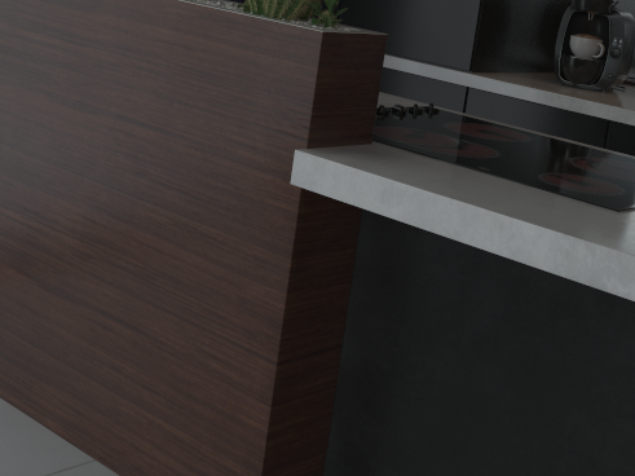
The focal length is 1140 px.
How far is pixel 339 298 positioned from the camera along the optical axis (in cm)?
214

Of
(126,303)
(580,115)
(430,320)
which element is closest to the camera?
(430,320)

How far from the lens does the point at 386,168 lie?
6.18 feet

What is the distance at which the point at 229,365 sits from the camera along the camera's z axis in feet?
7.03

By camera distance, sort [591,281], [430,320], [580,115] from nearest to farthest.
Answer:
[591,281] < [430,320] < [580,115]

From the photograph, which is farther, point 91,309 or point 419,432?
point 91,309

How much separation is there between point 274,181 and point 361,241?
22 centimetres

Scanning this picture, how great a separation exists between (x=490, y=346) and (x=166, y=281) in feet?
2.15

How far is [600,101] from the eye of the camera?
3.25 meters

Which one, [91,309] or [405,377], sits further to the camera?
[91,309]

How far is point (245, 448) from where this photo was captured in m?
2.14

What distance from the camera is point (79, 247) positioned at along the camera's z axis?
2.42m

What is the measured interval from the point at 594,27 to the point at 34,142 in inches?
74.1

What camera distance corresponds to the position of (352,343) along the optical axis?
2.17 m

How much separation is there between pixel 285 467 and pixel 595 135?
156cm

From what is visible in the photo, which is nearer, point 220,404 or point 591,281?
point 591,281

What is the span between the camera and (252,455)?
2126 mm

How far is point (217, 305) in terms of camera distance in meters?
2.15

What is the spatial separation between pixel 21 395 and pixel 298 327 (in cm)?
83

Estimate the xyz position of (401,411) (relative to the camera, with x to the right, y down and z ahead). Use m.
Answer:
(0.15, 0.31, 2.11)

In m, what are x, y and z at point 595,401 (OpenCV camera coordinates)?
(0.44, 0.26, 1.84)

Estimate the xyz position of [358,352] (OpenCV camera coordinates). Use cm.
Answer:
(8, 21, 217)

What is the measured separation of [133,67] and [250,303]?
0.53 meters
